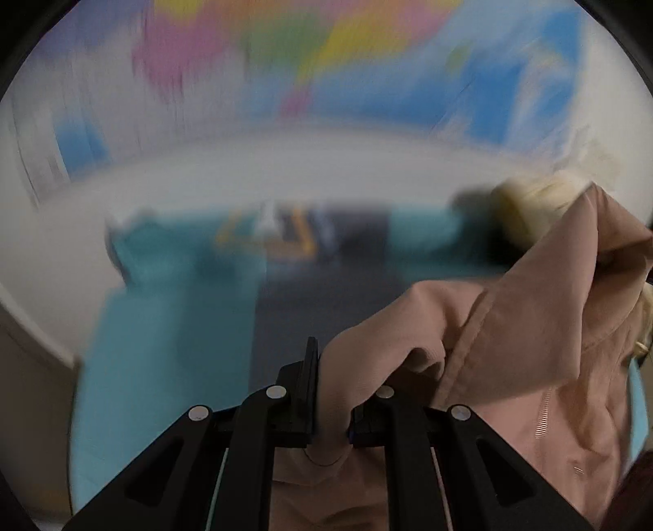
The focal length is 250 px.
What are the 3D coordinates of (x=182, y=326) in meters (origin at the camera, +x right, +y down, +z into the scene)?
(-0.138, 0.041, 0.210)

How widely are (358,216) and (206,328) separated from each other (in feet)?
0.671

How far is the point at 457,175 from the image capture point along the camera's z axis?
27.8 centimetres

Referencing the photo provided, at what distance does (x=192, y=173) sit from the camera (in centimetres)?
25.7

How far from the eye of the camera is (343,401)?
0.075 meters

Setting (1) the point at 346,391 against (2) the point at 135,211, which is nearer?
(1) the point at 346,391

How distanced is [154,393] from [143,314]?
9.0cm

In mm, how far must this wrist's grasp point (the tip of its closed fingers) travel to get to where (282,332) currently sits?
103

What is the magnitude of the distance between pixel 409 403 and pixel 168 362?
20.2 cm

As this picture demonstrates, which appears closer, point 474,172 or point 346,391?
point 346,391

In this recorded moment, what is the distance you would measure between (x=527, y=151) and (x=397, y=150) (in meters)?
0.202

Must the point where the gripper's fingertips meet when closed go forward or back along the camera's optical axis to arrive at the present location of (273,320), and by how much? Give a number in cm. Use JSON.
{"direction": "forward", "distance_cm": 10.3}

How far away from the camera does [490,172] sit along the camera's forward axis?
270mm

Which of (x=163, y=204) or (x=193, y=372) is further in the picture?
(x=163, y=204)

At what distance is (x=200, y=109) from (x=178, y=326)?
0.753ft

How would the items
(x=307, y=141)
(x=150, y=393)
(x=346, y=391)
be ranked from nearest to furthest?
(x=346, y=391), (x=150, y=393), (x=307, y=141)

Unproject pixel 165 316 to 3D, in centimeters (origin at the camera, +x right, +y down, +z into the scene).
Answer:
(-16.0, 3.3, 21.3)

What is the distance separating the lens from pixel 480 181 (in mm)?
282

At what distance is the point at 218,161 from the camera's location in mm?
254

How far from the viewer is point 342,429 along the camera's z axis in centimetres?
7.4

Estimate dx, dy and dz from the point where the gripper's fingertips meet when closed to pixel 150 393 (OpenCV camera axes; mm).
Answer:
(-151, 59, 31)

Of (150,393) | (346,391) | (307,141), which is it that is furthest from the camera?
(307,141)

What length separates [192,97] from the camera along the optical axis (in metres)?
0.186

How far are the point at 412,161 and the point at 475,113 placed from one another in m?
0.109

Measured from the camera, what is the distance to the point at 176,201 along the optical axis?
278 millimetres

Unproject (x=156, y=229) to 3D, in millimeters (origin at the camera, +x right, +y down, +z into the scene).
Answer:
(-233, -73, 282)

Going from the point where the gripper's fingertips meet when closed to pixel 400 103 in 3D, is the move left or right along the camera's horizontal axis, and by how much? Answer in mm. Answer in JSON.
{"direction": "right", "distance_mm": 79}
